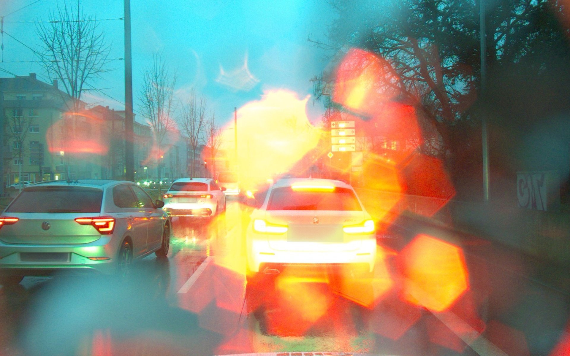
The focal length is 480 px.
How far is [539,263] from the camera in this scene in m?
8.35

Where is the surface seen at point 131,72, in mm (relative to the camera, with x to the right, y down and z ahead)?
(-6222, -3846, 18900)

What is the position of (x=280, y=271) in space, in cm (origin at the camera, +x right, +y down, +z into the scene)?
(-11, 115, 604)

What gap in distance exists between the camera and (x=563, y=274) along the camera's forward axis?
25.6 feet

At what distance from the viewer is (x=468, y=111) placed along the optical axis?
47.9 feet

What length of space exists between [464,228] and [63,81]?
11.7 m

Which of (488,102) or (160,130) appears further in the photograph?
(160,130)

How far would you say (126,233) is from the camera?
659 centimetres

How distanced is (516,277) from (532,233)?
5.99 ft

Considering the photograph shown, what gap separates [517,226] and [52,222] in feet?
27.2

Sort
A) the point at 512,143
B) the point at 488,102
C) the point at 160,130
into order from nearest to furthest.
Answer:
the point at 488,102, the point at 512,143, the point at 160,130

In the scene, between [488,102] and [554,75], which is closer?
[554,75]

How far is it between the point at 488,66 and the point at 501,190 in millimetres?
3802

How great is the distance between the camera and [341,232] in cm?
616

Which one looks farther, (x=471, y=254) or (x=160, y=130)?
(x=160, y=130)

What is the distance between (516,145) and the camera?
1378cm

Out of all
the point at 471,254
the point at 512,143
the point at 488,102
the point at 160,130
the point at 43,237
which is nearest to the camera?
the point at 43,237

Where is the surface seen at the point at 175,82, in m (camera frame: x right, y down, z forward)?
(-5.87, -4.55, 24.59)

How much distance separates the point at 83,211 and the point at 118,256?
70cm

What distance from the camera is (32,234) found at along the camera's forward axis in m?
5.99

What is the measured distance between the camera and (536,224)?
8.77 meters

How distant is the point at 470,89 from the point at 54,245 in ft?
42.4

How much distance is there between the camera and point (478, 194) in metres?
14.8
